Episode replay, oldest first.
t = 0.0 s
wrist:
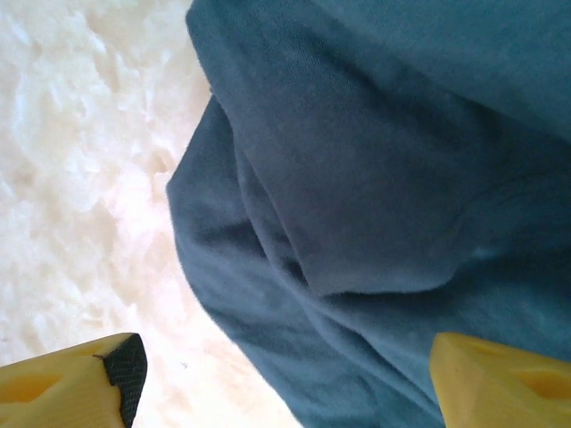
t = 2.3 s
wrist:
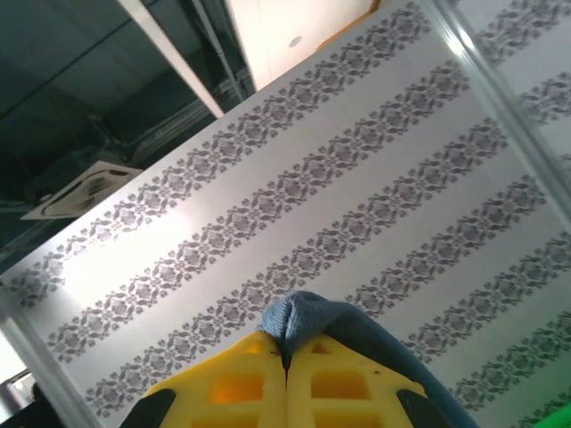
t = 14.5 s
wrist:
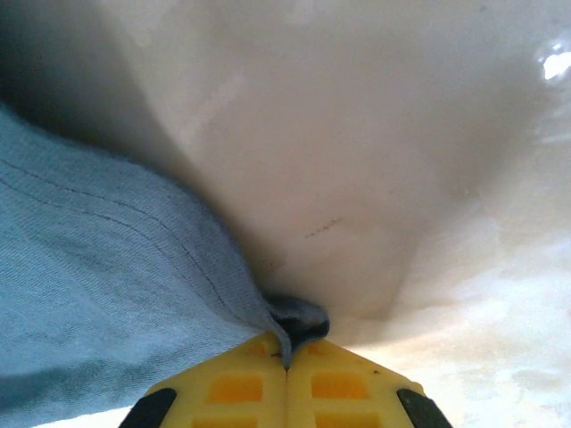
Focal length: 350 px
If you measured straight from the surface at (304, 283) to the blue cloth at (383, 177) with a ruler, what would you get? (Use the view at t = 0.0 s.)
It comes to 48 millimetres.
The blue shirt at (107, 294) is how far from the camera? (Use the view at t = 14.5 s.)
79 millimetres, roughly.
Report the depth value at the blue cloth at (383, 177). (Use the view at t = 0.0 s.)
About 111 millimetres from the camera.
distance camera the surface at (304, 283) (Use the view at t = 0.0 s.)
It's about 130 millimetres away.
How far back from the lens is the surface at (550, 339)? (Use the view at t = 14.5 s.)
Estimated at 73 millimetres.
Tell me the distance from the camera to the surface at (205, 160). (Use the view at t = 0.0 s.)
About 147 millimetres.
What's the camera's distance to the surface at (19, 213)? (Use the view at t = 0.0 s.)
About 237 millimetres.
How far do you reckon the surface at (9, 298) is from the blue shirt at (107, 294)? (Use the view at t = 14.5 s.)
Somewhere around 28 millimetres.
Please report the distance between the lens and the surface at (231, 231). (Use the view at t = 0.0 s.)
It's 148 millimetres away.
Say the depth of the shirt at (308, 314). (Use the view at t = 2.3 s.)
Looks like 85 millimetres.
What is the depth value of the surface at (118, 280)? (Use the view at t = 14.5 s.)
The surface at (118, 280) sits about 77 millimetres away.
